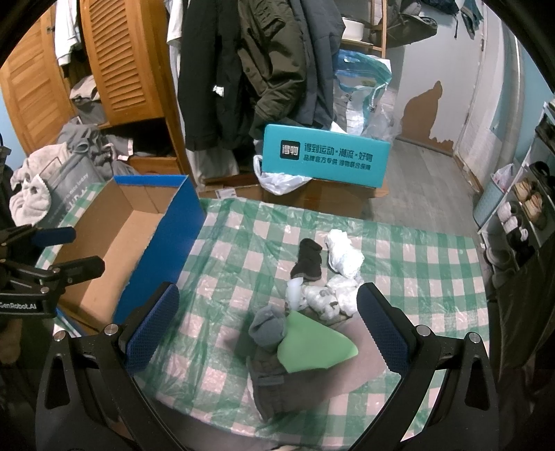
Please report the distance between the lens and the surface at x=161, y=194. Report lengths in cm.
39.3 centimetres
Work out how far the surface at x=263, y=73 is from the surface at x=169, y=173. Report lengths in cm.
64.3 centimetres
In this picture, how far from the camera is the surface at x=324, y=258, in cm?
36.5 centimetres
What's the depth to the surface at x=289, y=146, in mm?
538 millimetres
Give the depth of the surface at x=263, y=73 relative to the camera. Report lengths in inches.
20.9 inches
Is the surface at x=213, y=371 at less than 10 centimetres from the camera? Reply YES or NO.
NO
